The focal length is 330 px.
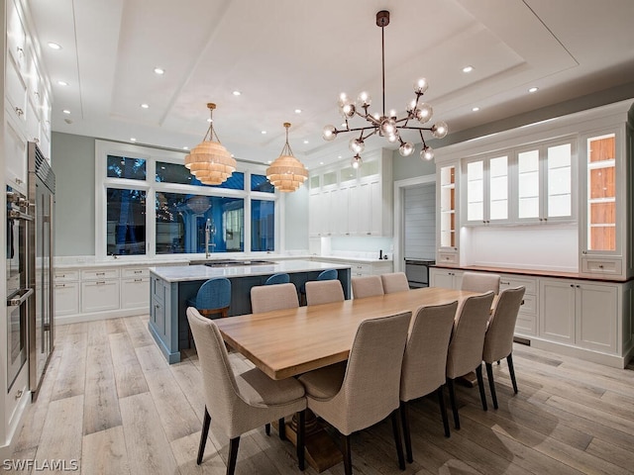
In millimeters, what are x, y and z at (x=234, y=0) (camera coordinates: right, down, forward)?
(-618, -1771, 2475)

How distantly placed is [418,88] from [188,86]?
2730 millimetres

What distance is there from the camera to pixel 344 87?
12.8ft

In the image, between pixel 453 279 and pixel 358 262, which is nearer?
pixel 453 279

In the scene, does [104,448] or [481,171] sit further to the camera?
[481,171]

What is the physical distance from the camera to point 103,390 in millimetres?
2912

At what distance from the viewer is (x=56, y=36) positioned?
9.36ft

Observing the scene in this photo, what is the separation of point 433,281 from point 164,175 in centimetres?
537

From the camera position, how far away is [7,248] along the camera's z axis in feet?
6.69

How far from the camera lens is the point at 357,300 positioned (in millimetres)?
3131

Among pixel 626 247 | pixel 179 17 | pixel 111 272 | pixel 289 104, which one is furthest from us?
pixel 111 272

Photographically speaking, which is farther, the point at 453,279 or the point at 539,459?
the point at 453,279

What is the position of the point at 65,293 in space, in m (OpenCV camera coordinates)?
(-3.79, 0.84, 5.00)

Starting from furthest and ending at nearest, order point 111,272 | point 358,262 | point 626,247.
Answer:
point 358,262 > point 111,272 > point 626,247

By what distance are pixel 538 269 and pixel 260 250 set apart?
17.9 ft

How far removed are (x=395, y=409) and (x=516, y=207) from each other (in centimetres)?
351

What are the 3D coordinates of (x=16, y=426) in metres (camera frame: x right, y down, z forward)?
(-1.96, 1.23, 2.16)

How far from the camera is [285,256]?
755 centimetres

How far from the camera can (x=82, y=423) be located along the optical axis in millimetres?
2400

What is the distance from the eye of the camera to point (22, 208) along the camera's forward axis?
2.38 meters

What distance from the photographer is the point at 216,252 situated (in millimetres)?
7152

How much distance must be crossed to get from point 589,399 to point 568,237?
2123 mm

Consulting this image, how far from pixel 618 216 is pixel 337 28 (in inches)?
134
